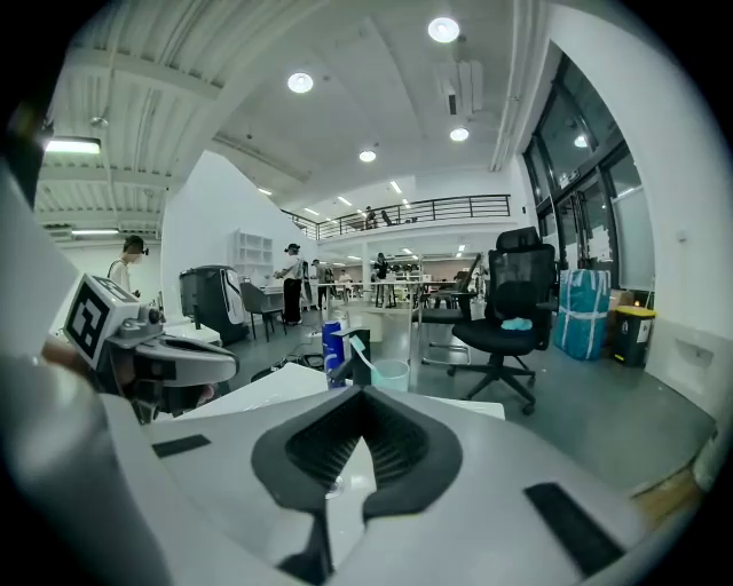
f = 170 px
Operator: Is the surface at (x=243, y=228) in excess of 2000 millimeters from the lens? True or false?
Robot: True
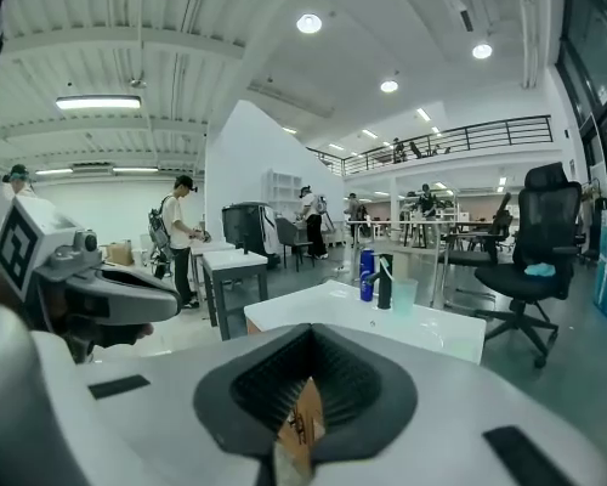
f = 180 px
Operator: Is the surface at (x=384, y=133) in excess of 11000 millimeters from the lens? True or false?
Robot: False
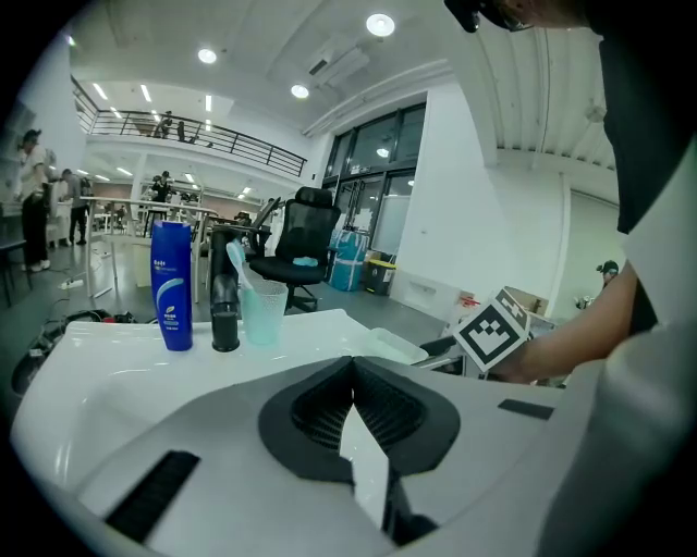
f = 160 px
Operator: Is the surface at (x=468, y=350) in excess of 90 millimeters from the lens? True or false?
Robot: True
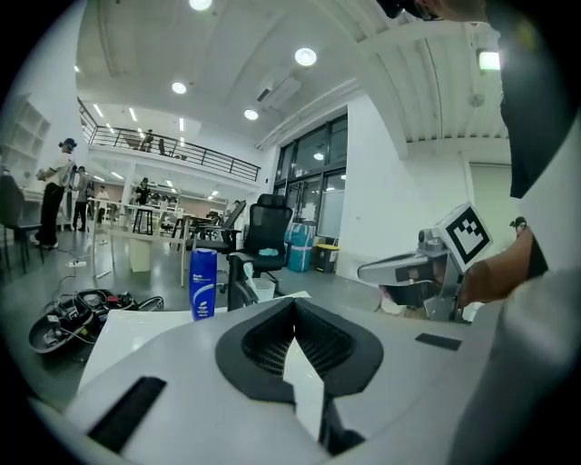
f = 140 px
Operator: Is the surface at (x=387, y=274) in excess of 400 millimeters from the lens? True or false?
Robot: False
